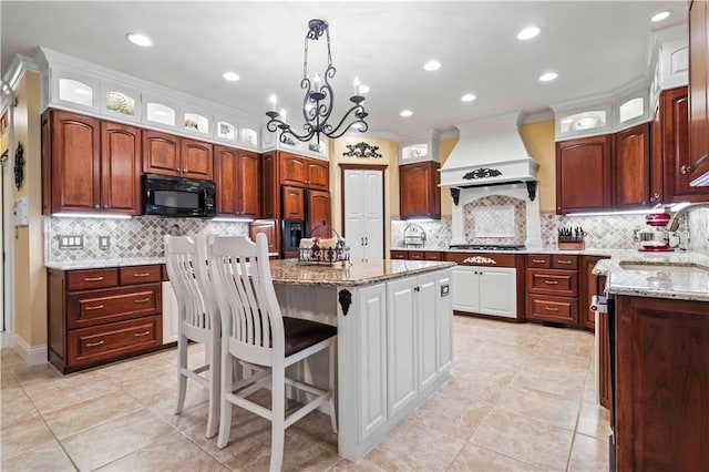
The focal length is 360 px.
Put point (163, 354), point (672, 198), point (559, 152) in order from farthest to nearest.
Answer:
point (559, 152) > point (163, 354) > point (672, 198)

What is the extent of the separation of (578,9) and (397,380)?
2.95 metres

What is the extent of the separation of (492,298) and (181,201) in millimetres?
4007

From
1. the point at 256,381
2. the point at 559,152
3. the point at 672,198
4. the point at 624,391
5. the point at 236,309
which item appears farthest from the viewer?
the point at 559,152

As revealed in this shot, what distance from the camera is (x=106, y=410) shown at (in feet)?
7.66

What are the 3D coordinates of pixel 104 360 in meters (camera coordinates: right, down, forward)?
(-2.21, 1.10, 3.14)

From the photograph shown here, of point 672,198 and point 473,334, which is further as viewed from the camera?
point 473,334

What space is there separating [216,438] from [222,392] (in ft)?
1.03

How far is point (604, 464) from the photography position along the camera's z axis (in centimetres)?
176

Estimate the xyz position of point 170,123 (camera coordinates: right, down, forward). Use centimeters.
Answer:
(-211, -129, 407)

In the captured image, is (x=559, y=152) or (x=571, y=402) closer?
(x=571, y=402)

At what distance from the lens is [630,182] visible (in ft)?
13.3

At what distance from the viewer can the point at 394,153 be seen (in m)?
5.96

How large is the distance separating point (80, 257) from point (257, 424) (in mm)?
2735

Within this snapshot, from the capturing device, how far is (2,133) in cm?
406

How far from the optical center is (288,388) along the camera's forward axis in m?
2.47

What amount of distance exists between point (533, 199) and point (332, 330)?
159 inches

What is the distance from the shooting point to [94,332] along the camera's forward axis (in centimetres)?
308

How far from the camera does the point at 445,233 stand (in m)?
5.86

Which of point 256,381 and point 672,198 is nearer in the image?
point 256,381

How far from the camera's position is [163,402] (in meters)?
2.43

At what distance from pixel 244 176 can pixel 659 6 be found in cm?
438

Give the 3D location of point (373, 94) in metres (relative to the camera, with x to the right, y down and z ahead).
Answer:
(0.23, -1.68, 4.22)
